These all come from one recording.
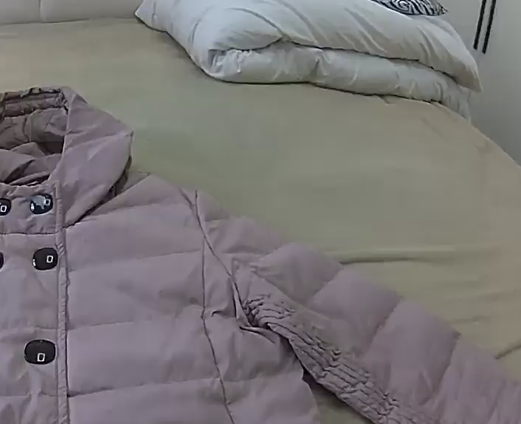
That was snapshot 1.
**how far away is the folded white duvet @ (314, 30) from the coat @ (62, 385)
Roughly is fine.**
1.11 m

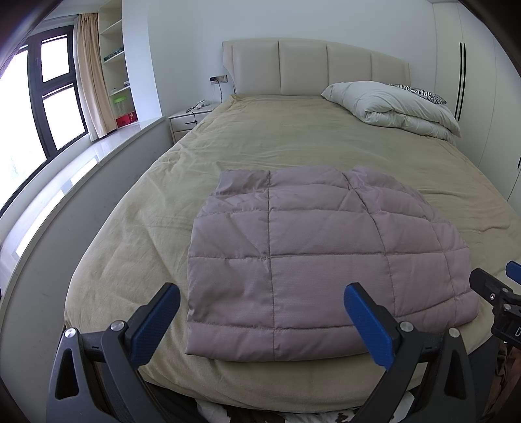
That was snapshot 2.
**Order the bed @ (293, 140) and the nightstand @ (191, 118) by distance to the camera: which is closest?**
the bed

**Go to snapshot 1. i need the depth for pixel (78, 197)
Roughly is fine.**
0.51 m

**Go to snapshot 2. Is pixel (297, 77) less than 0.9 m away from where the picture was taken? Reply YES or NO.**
NO

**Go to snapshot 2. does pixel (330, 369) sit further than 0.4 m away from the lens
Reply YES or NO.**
NO

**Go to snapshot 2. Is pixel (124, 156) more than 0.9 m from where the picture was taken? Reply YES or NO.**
YES

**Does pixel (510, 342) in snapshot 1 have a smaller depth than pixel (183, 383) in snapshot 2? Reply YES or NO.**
NO

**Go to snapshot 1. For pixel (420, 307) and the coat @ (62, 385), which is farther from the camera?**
pixel (420, 307)

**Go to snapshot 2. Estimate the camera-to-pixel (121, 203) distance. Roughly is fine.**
0.45 m

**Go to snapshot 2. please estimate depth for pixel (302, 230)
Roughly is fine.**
0.25 m

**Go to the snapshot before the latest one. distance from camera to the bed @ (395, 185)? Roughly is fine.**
0.79 m

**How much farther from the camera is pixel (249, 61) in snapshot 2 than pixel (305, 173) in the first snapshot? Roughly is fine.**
0.61 m

